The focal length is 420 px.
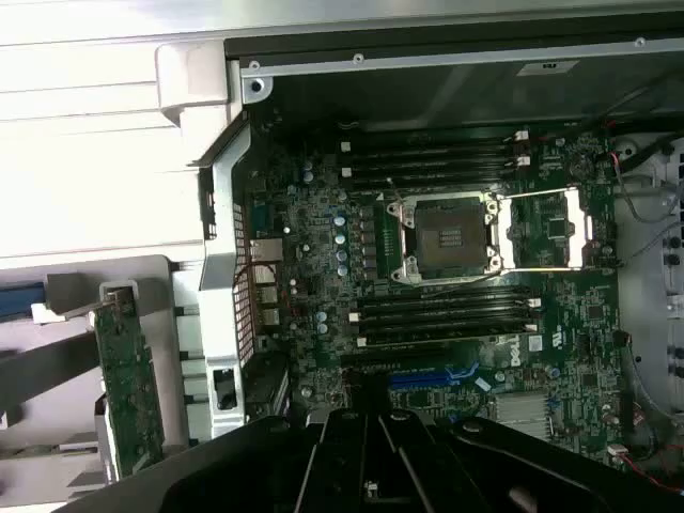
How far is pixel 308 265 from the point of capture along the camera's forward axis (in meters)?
0.351

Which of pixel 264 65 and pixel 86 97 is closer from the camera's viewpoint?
pixel 264 65

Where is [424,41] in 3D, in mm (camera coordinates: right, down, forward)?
(40, -105, 199)

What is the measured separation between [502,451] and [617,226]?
34.3 centimetres

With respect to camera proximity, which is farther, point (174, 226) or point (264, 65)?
point (174, 226)

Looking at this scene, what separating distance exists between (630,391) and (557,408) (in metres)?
0.066

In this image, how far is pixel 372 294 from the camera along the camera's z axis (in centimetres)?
35.3

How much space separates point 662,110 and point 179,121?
1.217 feet

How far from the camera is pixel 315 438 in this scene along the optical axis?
0.100 meters

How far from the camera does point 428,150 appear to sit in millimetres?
349

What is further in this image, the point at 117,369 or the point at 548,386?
the point at 548,386

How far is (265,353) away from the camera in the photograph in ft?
1.089

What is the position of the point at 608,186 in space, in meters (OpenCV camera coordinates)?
(0.228, -0.064, 0.355)

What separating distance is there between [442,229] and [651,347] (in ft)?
0.723

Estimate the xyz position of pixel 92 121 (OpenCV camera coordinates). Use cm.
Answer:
(-21.8, -12.3, 36.5)

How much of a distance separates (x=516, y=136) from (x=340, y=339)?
0.219 metres

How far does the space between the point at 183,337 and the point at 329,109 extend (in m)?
0.231

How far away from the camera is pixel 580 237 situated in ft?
0.997

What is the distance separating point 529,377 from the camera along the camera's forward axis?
14.07 inches

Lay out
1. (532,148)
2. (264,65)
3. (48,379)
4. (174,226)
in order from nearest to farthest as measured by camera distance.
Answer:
(264,65) < (48,379) < (532,148) < (174,226)

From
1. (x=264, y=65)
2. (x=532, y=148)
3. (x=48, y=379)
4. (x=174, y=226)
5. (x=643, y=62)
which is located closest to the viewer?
(x=264, y=65)

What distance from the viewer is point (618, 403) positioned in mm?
360

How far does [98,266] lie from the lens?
363 mm
